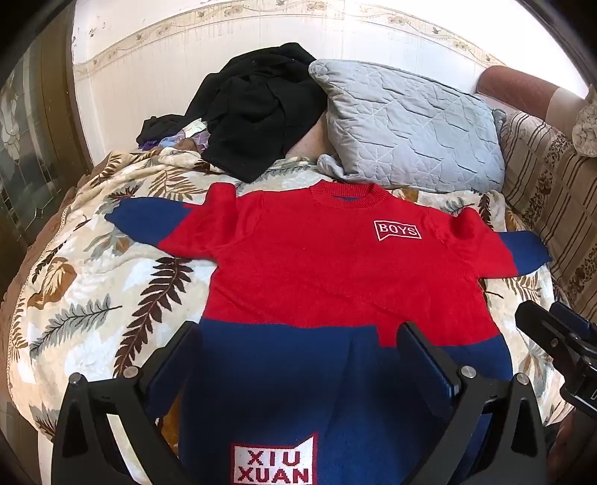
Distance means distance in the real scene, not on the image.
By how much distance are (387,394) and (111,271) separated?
1.357 ft

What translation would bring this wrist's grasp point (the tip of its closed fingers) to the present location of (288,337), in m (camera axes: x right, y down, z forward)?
(-0.009, 0.050, 0.104)

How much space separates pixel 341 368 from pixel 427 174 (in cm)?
45.4

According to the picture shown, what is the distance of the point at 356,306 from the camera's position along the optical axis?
0.266m

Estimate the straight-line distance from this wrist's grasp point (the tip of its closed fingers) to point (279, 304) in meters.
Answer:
0.135

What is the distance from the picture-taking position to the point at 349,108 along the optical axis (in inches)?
16.64

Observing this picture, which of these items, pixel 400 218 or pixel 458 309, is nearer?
pixel 458 309

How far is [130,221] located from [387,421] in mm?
511

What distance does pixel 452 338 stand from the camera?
0.230 metres

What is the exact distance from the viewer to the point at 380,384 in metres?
0.196

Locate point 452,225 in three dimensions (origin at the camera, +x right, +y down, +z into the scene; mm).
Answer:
(306, -63, 378)

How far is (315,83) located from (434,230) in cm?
47.7

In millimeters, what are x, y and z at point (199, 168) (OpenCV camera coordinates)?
(-234, -211, 483)

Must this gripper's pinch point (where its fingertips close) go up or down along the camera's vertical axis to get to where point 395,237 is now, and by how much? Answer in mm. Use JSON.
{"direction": "up", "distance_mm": 68}

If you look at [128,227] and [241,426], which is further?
[128,227]

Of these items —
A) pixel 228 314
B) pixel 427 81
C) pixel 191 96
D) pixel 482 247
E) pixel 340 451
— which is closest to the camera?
pixel 340 451

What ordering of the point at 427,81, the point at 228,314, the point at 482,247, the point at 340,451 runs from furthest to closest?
the point at 427,81 → the point at 482,247 → the point at 228,314 → the point at 340,451

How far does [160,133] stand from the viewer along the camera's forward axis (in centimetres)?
61.3

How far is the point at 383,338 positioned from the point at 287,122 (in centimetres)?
50.8

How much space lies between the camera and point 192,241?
1.044 feet

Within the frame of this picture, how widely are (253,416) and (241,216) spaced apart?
11.32 inches

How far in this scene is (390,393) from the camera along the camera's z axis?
0.188 metres

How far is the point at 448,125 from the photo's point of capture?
1.415ft

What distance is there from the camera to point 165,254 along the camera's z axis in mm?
303

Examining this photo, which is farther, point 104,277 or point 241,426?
point 104,277

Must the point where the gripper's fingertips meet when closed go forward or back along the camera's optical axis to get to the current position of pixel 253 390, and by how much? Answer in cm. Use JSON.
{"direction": "forward", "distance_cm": 6.1}

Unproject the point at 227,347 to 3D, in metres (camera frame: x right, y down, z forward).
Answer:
(-0.075, 0.095, 0.220)
